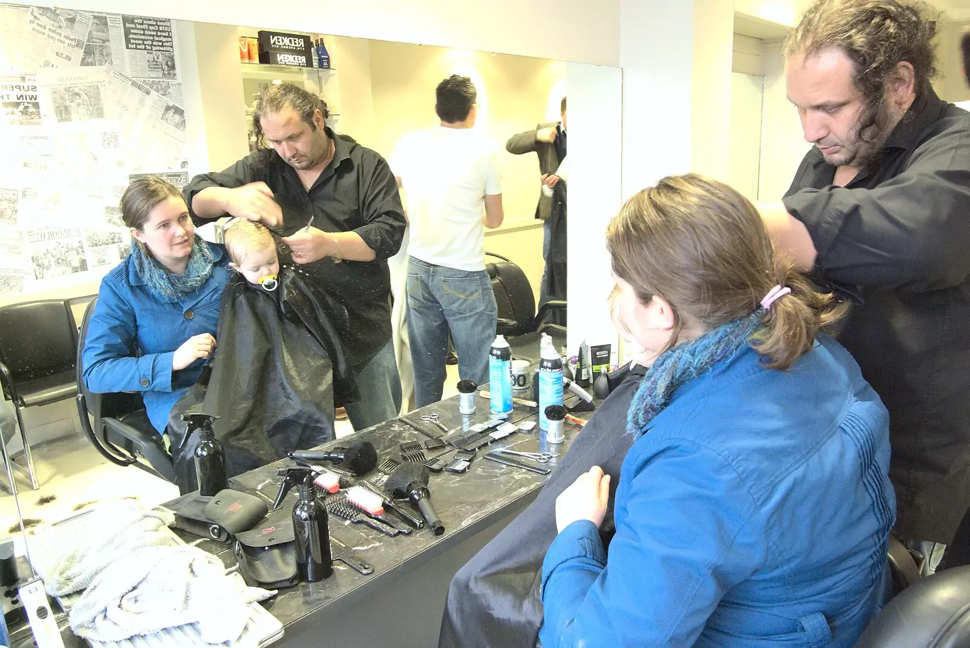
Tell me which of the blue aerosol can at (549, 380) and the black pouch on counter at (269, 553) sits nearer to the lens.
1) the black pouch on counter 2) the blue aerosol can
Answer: 1
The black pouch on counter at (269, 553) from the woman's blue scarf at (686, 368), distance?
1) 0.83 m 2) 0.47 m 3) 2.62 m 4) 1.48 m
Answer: 1
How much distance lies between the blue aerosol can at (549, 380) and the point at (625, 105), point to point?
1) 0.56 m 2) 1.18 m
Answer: 2
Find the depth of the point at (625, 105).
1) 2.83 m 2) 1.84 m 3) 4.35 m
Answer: 1
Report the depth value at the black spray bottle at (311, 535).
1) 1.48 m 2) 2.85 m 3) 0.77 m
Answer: 1
